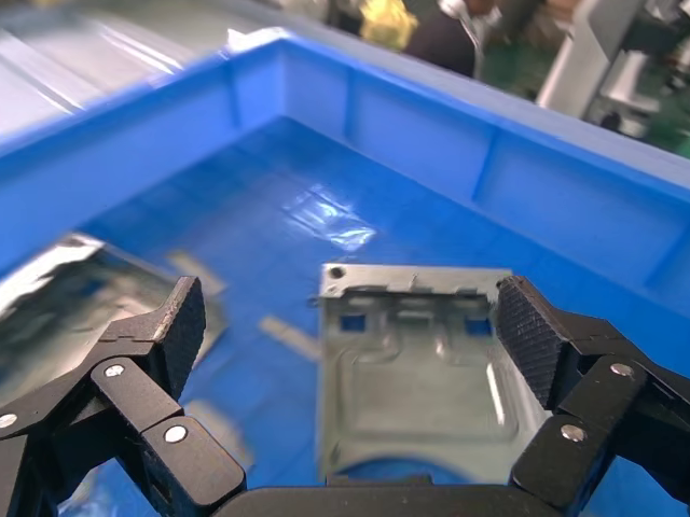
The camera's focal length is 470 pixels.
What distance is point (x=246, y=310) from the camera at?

approximately 27.2 cm

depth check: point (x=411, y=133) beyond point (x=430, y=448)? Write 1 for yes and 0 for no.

1

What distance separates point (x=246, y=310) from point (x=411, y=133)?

approximately 17.7 cm

